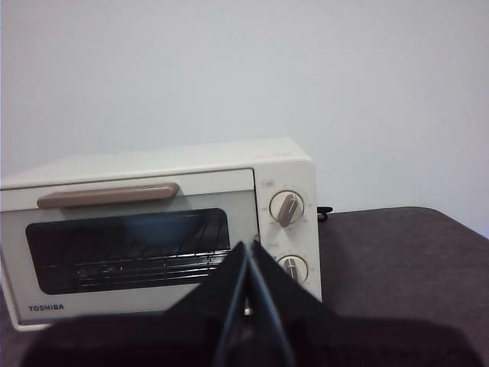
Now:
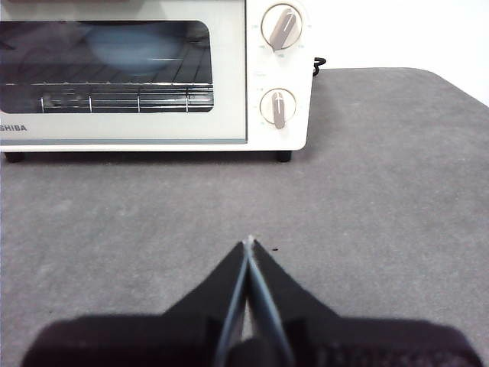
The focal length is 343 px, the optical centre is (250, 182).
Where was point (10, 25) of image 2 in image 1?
[63, 223]
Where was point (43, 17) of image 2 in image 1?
[90, 214]
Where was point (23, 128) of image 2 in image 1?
[61, 306]
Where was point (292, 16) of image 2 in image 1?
[294, 201]
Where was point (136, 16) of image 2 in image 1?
[167, 209]
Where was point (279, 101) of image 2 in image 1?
[291, 268]
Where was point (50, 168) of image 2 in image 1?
hidden
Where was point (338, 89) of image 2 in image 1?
[348, 234]
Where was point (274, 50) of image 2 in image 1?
[282, 227]
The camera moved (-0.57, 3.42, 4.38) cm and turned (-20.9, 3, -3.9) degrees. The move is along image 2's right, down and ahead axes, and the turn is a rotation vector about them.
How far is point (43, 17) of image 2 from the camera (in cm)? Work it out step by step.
In image 1: (90, 214)
Lens distortion: small
With the camera's turn undone = (90, 214) rotated by (20.9, -3, 3.9) degrees = (63, 73)
Shift in y = 73 - 17 = 56 px
Pixels from centre = 73 - 182 = -109 px
Depth = (focal length * move down - pixels from centre * move ahead) / shift = (343 * 3.42 - (-109) * 4.38) / 56 = (1173.06 - (-477.42)) / 56 = 1650.48 / 56 = 29.5 cm
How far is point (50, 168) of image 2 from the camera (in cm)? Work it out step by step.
In image 1: hidden, so can't triangulate
Depth ≈ 39.0 cm
